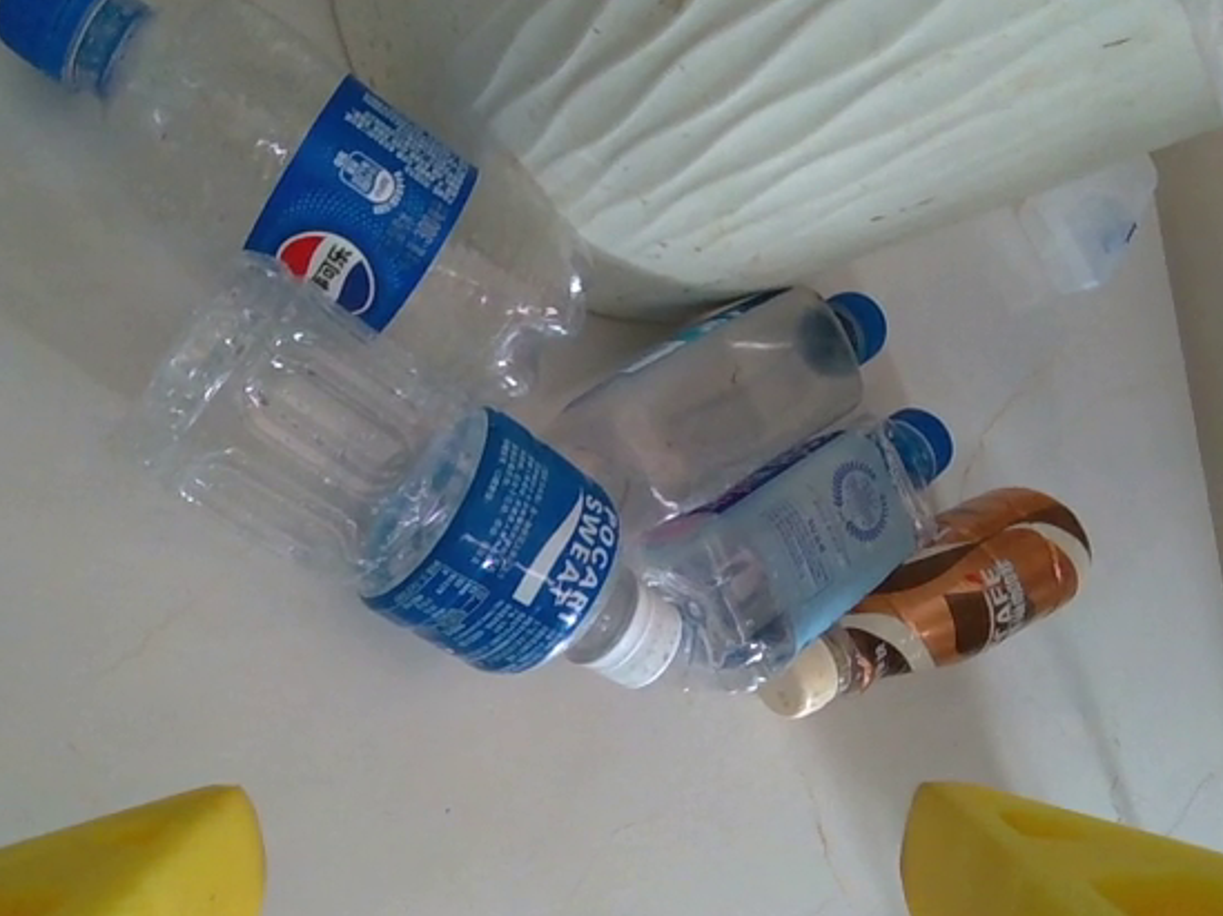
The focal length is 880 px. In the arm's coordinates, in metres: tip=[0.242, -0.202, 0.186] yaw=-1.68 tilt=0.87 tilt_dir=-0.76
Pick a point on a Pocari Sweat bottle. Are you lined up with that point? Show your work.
Pocari Sweat bottle: at (475, 540)
Spot straight below the gripper: (209, 749)
Gap right in the image: about 0.045 m
Gap up in the image: about 0.050 m
Image right, in the arm's axes = (cos(yaw), sin(yaw)) = (cos(-1.68), sin(-1.68)) = (-0.109, -0.994)
Image up, in the arm's axes = (-sin(yaw), cos(yaw)) = (0.994, -0.109)
Move = gap right * image right + gap up * image up = 0.045 * (-0.109, -0.994) + 0.050 * (0.994, -0.109) = (0.045, -0.050) m
Goal = tip + move = (0.242, -0.202) + (0.045, -0.050) = (0.287, -0.252) m
Distance to move = sqrt(0.045^2 + (-0.050)^2) = 0.067 m
Lined up (within 0.02 m)? 0.067 >= 0.02, so no
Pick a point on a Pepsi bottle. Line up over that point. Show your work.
Pepsi bottle: at (357, 197)
Spot straight below the gripper: (209, 749)
Gap right in the image: about 0.012 m
Gap up in the image: about 0.134 m
Image right, in the arm's axes = (cos(yaw), sin(yaw)) = (cos(-1.68), sin(-1.68)) = (-0.109, -0.994)
Image up, in the arm's axes = (-sin(yaw), cos(yaw)) = (0.994, -0.109)
Move = gap right * image right + gap up * image up = 0.012 * (-0.109, -0.994) + 0.134 * (0.994, -0.109) = (0.132, -0.027) m
Goal = tip + move = (0.242, -0.202) + (0.132, -0.027) = (0.374, -0.229) m
Distance to move = sqrt(0.132^2 + (-0.027)^2) = 0.135 m
Lined up before moving (within 0.02 m)? 0.135 >= 0.02, so no
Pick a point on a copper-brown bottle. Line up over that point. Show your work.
Copper-brown bottle: at (967, 585)
Spot straight below the gripper: (209, 749)
Gap right in the image: about 0.265 m
Gap up in the image: about 0.052 m
Image right, in the arm's axes = (cos(yaw), sin(yaw)) = (cos(-1.68), sin(-1.68)) = (-0.109, -0.994)
Image up, in the arm's axes = (-sin(yaw), cos(yaw)) = (0.994, -0.109)
Move = gap right * image right + gap up * image up = 0.265 * (-0.109, -0.994) + 0.052 * (0.994, -0.109) = (0.023, -0.269) m
Goal = tip + move = (0.242, -0.202) + (0.023, -0.269) = (0.265, -0.471) m
Distance to move = sqrt(0.023^2 + (-0.269)^2) = 0.270 m
Lined up before moving (within 0.02 m)? 0.270 >= 0.02, so no
